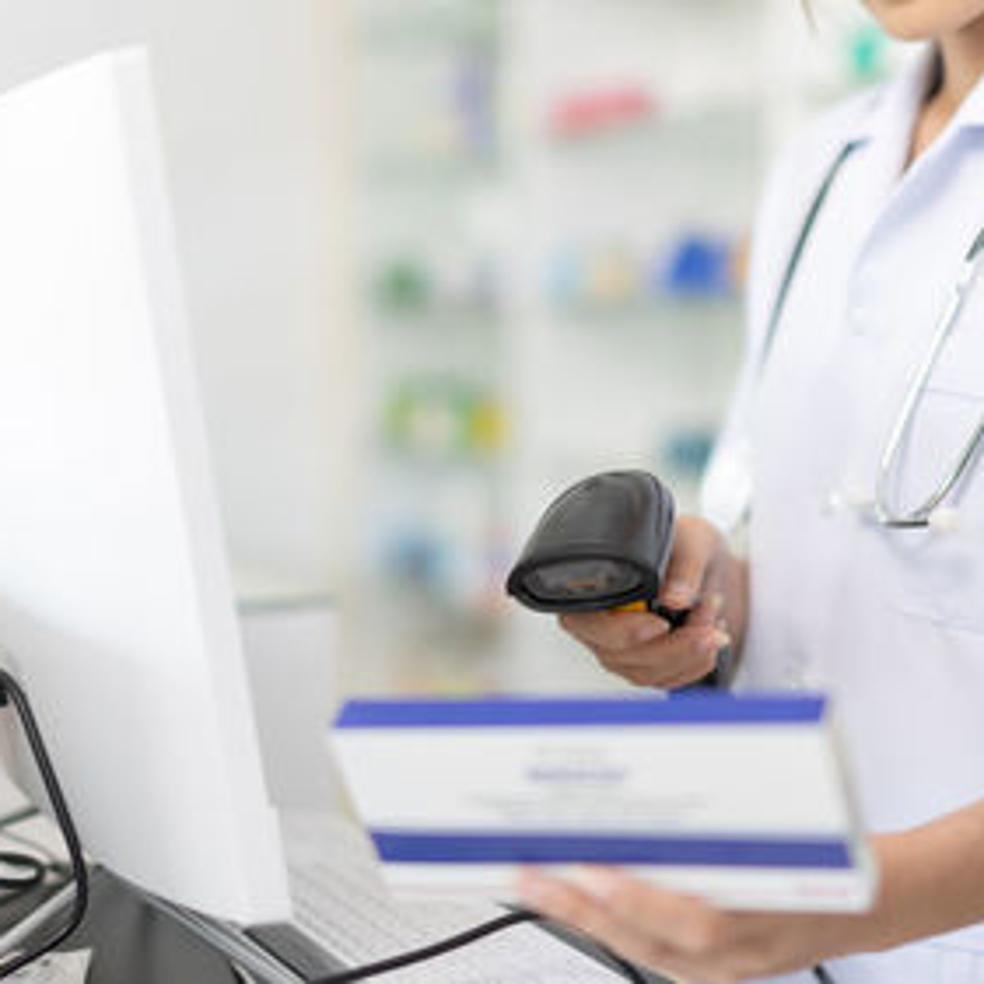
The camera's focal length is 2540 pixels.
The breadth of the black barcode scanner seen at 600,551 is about 0.076 m.
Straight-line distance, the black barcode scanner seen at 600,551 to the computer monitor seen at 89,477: 0.221 m.
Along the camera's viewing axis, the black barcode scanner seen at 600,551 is 1.103 m out.
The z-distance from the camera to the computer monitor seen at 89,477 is 1.056 m.
